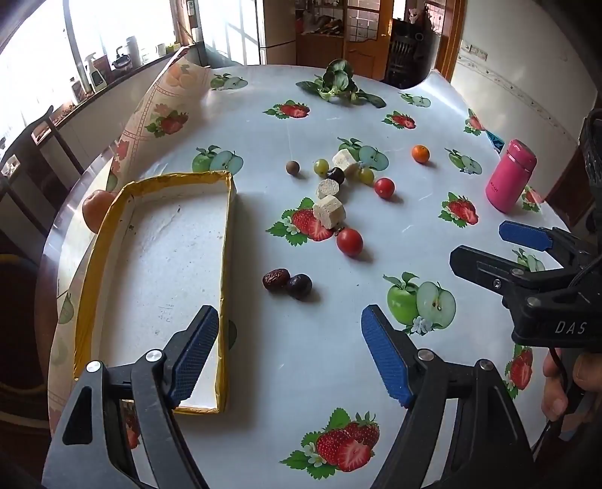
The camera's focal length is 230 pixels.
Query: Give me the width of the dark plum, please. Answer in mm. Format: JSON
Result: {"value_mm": 25}
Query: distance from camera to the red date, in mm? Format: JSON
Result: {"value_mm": 239}
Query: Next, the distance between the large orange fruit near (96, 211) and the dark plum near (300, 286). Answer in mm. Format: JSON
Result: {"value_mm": 328}
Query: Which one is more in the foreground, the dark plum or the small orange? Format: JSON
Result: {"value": "dark plum"}
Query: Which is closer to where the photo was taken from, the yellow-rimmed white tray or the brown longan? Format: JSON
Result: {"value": "yellow-rimmed white tray"}
